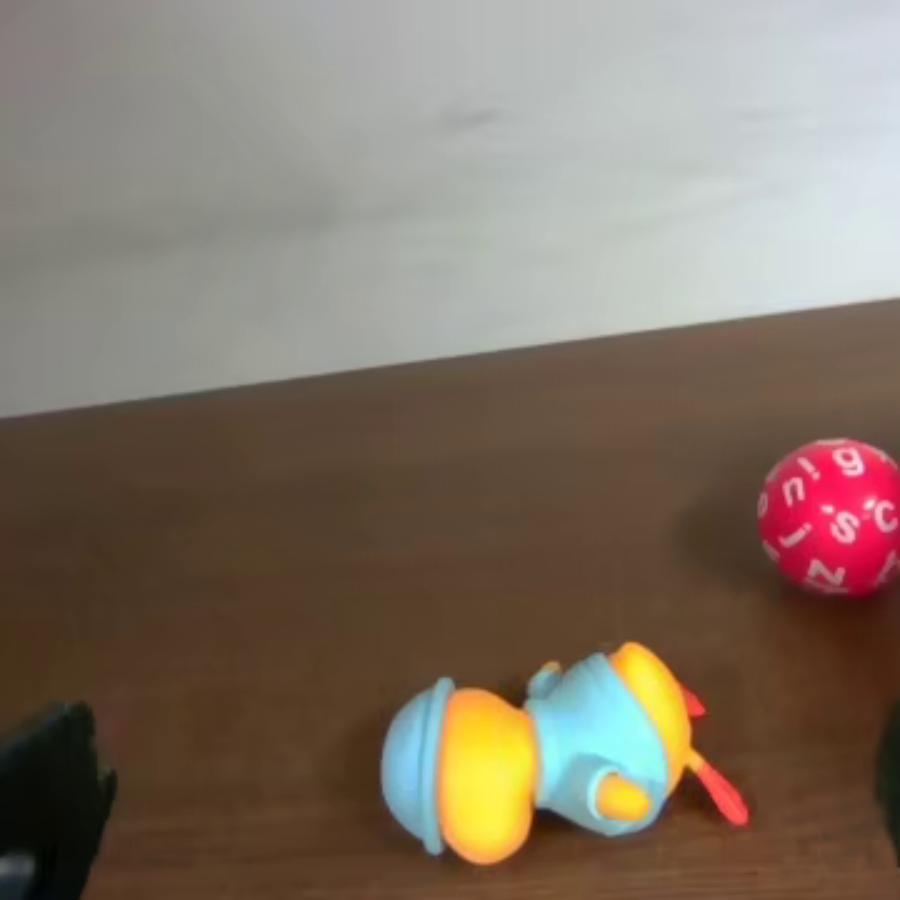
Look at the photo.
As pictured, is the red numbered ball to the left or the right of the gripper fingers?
Right.
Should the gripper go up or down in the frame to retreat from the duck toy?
Up.
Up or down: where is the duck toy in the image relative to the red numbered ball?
Down.
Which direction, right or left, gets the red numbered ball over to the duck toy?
Left.
